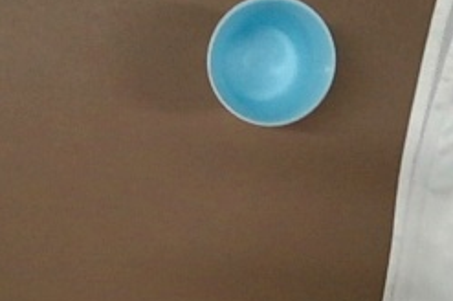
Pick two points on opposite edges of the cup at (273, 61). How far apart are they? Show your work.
True size ≈ 8.3 cm
Opposite edges: (209, 40), (333, 81)
Size in the image = √((333 - 209)² + (81 - 40)²) = 131 px
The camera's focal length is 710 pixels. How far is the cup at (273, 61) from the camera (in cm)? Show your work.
Depth = focal length × true size / size in the image = 710 × 8.3 / 131 = 45.0 cm
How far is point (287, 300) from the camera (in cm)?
53.6
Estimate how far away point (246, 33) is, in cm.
48.3
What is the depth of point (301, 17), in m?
0.444
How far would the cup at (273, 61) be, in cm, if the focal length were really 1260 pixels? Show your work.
Depth = focal length × true size / size in the image = 1260 × 8.3 / 131 = 79.8 cm
